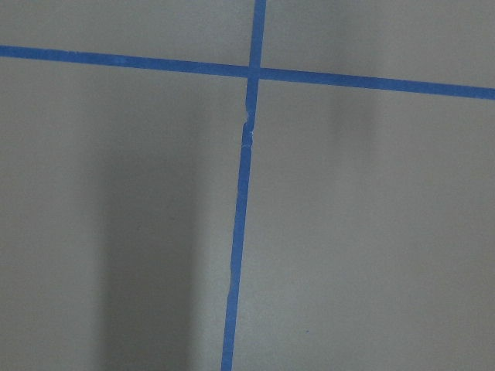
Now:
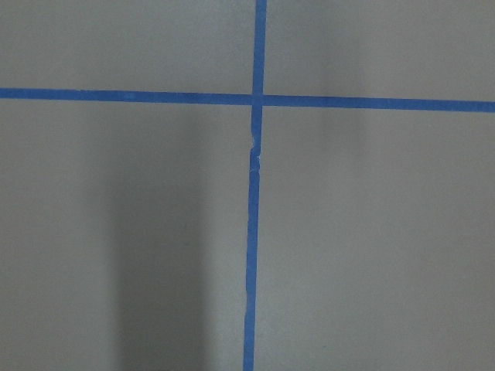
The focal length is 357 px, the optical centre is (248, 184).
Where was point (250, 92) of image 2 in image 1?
[246, 64]
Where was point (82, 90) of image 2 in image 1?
[71, 52]
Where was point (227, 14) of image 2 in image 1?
out of view
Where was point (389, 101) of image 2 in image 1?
[392, 82]
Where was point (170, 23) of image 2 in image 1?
out of view
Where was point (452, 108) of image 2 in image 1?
[458, 93]
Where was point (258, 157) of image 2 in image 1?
[251, 132]
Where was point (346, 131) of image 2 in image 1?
[345, 110]
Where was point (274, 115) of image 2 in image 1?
[271, 90]
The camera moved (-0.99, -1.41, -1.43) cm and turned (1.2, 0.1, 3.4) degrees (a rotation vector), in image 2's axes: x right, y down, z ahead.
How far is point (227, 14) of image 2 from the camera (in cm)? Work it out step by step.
Match in image 1: out of view, so can't triangulate
Estimated depth ~ 33.5 cm
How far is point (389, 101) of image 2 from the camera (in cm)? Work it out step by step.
Match in image 1: (392, 82)
Lens distortion: small
Corrected for the turn = (392, 82) rotated by (-1.2, -0.1, -3.4) degrees = (384, 82)
Shift in y = 82 - 101 = -19 px
Pixels from centre = 82 - 184 = -102 px
Depth = (focal length * move down - pixels from centre * move ahead) / shift = (357 * (-1.41) - (-102) * (-1.43)) / (-19) = (-503.37 - 145.86) / (-19) = -649.23 / (-19) = 34.2 cm
